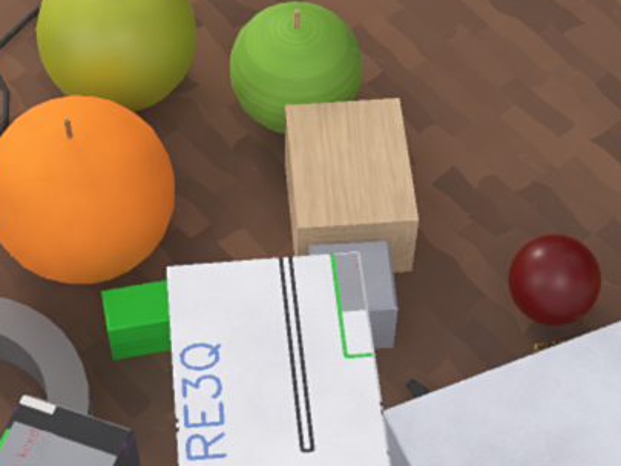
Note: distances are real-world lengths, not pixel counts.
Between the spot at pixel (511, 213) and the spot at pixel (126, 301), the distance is 0.186 m.
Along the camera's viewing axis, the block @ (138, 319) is 0.625 m out.
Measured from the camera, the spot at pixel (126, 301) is 0.630 m away.
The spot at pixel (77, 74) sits 0.678 m from the camera.
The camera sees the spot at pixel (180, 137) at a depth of 0.714 m.
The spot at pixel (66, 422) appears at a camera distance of 0.441 m.
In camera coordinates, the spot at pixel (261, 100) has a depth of 0.681 m.
